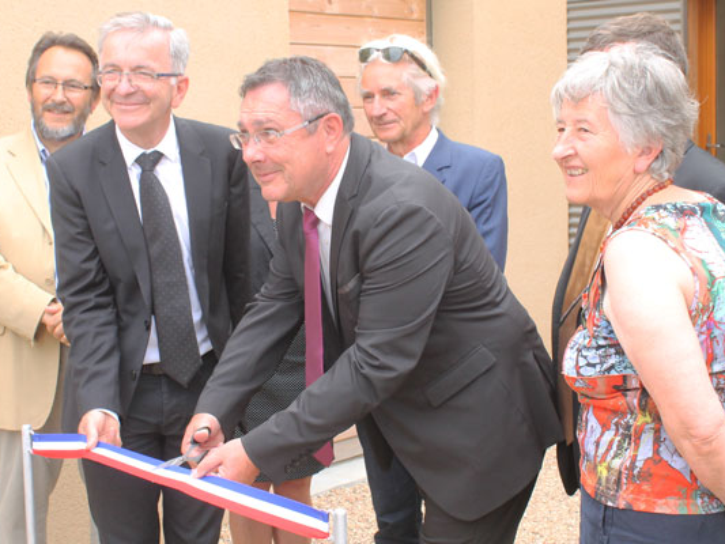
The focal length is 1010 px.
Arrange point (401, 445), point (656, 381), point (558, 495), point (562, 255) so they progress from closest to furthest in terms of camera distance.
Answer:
point (656, 381) < point (401, 445) < point (558, 495) < point (562, 255)

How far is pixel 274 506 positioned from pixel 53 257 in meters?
1.97

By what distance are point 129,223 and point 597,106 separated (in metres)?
1.43

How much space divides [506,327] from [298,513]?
0.86m

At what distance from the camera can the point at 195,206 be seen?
303cm

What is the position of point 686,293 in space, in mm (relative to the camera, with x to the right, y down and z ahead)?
(619, 40, 1950)

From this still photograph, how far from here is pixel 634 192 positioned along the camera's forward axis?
216cm

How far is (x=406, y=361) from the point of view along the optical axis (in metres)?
2.38

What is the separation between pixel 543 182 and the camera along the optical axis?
687 cm

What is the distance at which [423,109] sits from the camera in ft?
12.6

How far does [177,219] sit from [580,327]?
1331mm

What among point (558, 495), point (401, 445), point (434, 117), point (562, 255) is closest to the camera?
point (401, 445)

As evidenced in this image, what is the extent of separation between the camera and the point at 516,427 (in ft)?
8.55

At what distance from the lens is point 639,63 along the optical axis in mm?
2110

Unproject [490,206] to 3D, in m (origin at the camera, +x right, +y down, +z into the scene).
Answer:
(0.47, -0.25, 3.77)

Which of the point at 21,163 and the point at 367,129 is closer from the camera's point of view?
the point at 21,163

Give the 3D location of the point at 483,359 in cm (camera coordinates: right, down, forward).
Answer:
(30, 22, 254)

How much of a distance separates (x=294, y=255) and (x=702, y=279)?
1.14 meters

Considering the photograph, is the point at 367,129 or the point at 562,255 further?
the point at 562,255

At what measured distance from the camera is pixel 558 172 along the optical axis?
699 centimetres

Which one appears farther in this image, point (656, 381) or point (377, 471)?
point (377, 471)

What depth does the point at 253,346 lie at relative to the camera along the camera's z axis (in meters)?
2.79

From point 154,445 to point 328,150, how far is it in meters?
1.17
